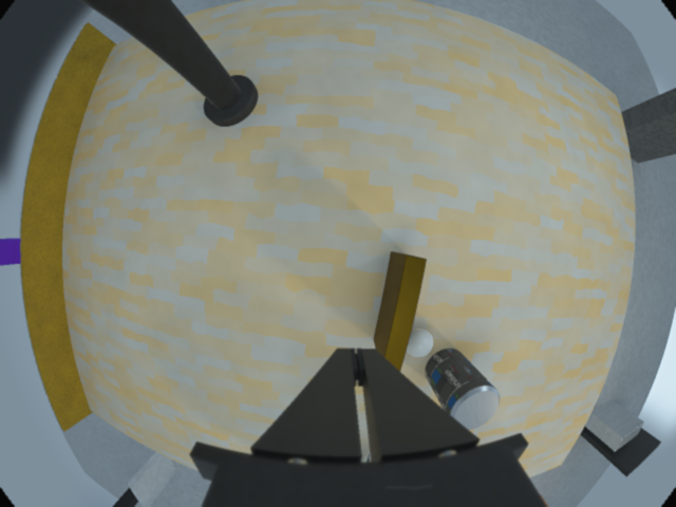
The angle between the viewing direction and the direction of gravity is 4 degrees.
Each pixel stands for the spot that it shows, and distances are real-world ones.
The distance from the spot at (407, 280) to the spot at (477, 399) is 162 mm.
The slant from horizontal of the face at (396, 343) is 0 degrees.
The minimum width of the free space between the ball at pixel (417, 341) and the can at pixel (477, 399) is 20 mm.
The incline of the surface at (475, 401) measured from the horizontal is 0 degrees.
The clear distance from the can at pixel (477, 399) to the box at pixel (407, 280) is 71 mm.
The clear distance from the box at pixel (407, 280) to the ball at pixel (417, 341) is 19 mm.
